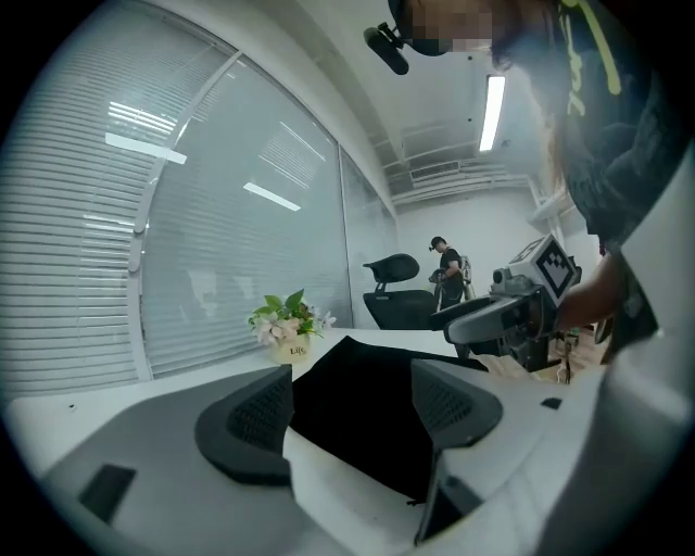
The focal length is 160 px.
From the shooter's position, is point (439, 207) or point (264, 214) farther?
point (439, 207)

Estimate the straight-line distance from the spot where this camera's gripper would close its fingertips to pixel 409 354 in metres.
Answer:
0.187

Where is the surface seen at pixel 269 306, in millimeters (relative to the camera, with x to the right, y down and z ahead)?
(-218, 68, 403)

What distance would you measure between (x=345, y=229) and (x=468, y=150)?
119.48 inches

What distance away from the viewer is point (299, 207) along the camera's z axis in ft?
2.578

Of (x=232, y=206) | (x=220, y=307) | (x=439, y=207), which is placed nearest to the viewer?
(x=220, y=307)

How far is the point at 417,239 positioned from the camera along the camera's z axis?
3.062m

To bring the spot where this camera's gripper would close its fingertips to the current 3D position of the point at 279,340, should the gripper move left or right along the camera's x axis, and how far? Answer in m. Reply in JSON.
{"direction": "left", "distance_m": 0.203}

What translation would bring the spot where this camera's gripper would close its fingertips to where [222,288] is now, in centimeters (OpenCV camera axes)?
(-41.9, -3.0, 32.8)

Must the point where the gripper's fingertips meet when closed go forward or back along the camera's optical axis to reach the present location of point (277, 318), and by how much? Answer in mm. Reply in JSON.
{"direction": "forward", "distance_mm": 275}

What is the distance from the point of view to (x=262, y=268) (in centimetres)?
58.2

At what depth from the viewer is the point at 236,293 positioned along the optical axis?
48.0 cm

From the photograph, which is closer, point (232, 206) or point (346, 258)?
point (232, 206)

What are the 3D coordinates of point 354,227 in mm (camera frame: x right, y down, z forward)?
(21, -459, 1359)

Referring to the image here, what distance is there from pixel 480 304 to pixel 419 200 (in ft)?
11.208

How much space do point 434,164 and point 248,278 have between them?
3.261 metres

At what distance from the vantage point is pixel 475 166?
2168 millimetres

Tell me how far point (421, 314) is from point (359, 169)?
170.0 centimetres

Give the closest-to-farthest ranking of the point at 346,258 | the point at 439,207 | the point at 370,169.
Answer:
the point at 346,258 < the point at 370,169 < the point at 439,207

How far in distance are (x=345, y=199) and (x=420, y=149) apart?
2.341 meters

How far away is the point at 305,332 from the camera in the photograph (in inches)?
17.84

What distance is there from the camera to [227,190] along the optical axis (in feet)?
1.491

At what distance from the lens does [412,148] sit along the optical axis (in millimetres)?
2315

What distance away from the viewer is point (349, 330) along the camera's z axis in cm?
79.2

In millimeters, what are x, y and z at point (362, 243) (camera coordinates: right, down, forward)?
(91, -339, 1462)

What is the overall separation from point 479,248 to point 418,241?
117.9 cm

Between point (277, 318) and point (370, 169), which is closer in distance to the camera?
point (277, 318)
